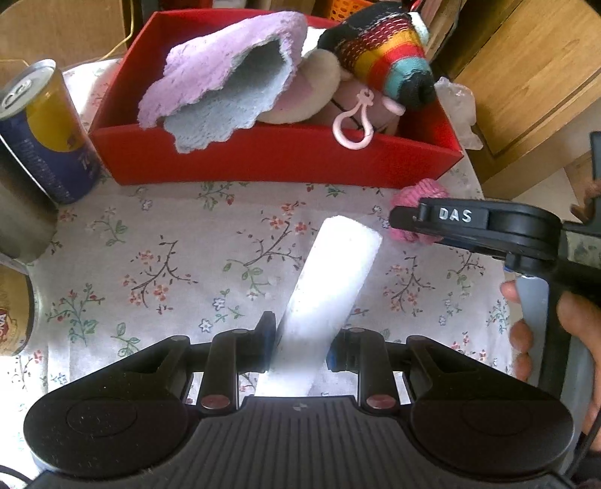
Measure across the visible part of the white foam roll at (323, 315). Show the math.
True size ≈ 2.4 cm
Endpoints: (289, 300), (343, 325)
Size in pixels = √((343 − 289)² + (325 − 300)²) = 60 px
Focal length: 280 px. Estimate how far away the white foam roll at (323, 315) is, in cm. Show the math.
Distance from the camera = focal length × true size / size in pixels = 280 × 2.4 / 60 = 11.2 cm
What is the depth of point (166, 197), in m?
0.201
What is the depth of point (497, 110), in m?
0.518
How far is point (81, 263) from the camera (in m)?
0.167
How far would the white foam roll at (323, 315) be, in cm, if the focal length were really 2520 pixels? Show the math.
Distance from the camera = focal length × true size / size in pixels = 2520 × 2.4 / 60 = 100.8 cm
